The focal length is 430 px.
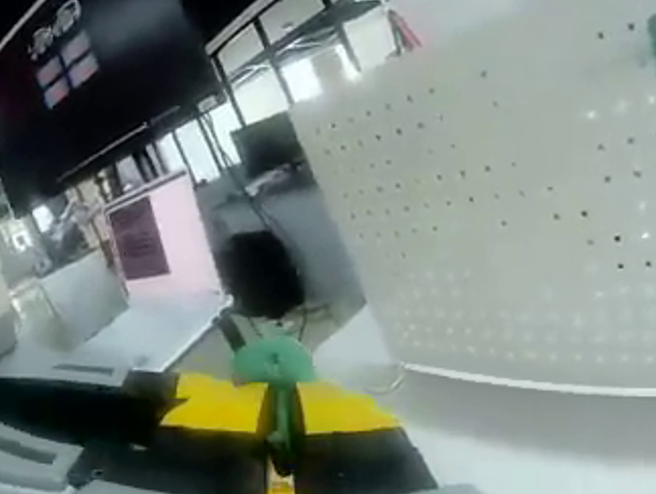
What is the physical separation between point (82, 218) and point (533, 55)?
4976 mm

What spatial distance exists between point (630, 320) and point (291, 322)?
2516mm

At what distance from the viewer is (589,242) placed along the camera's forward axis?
0.31m

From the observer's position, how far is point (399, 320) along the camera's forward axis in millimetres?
527

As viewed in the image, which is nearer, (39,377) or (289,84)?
(39,377)

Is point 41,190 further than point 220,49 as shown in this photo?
No

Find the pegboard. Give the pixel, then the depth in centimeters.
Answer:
(614, 232), 29.1 centimeters

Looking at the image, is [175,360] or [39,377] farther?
[175,360]

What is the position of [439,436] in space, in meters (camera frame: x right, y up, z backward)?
(0.125, -0.209, -0.429)

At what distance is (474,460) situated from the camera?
1.232ft

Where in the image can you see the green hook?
(277,366)

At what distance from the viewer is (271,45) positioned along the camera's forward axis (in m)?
4.52

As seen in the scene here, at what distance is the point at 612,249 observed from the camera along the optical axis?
29.8 centimetres

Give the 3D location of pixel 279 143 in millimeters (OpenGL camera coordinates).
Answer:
(-328, 705, -2862)

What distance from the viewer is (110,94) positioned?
587 mm

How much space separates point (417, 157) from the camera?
39.1 cm

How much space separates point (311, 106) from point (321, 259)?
217.6 centimetres

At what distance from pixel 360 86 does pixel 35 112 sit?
2.114 feet

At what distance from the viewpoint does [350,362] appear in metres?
0.63
